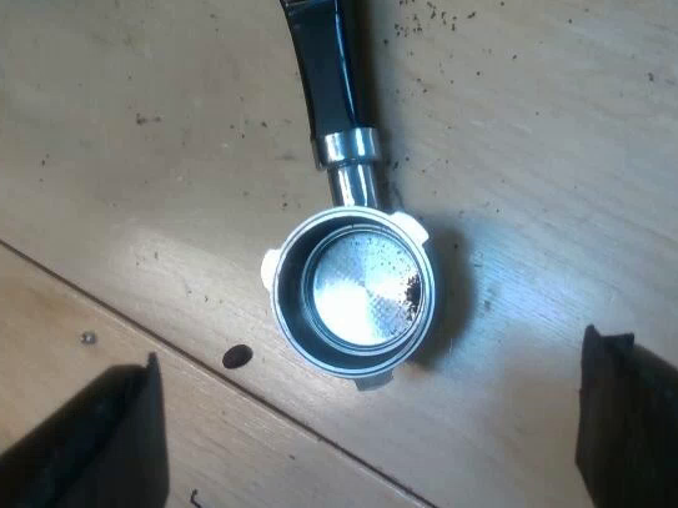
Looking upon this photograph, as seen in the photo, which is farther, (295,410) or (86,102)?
(86,102)

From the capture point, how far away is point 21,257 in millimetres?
363

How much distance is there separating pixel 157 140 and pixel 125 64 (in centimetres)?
4.0

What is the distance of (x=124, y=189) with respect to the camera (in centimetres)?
34.5

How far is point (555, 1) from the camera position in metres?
0.281

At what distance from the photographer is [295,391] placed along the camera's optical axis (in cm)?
30.8

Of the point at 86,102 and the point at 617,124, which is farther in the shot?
the point at 86,102

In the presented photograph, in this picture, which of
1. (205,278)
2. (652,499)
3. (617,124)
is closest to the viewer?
(652,499)

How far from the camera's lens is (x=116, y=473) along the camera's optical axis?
0.091 meters

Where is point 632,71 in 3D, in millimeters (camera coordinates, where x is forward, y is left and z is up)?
(270, -104, 65)

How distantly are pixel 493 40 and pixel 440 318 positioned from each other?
4.23 inches

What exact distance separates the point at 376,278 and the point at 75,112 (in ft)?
0.576

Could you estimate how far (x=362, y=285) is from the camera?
0.906 feet

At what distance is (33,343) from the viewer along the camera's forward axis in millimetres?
357

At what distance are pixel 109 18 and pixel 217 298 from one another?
142 millimetres

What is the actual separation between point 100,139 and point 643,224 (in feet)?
0.772

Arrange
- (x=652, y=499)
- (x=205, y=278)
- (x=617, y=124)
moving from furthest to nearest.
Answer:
(x=205, y=278), (x=617, y=124), (x=652, y=499)

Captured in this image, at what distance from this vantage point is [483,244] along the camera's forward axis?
28.4 cm

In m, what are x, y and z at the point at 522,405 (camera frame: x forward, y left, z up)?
(0.275, -0.066, -0.055)

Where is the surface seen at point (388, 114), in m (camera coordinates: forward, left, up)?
(0.302, -0.020, 0.056)

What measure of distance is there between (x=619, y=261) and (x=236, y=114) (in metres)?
0.167

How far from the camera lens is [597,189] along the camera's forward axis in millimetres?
271
